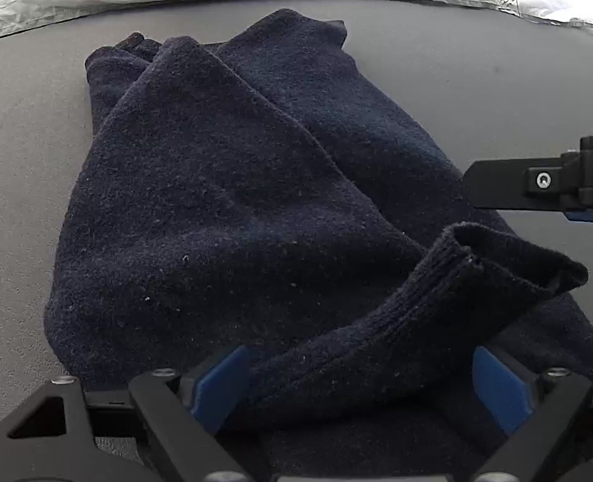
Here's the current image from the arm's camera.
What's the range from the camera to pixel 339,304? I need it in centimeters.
Roughly 20.1 centimeters
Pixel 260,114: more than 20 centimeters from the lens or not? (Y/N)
Y
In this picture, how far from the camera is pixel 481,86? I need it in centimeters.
Roughly 44.6 centimeters
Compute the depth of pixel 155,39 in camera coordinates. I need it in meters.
Roughly 0.419 meters
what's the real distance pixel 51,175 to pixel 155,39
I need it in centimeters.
Roughly 20.7 centimeters
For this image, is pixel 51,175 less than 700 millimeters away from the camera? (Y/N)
Y
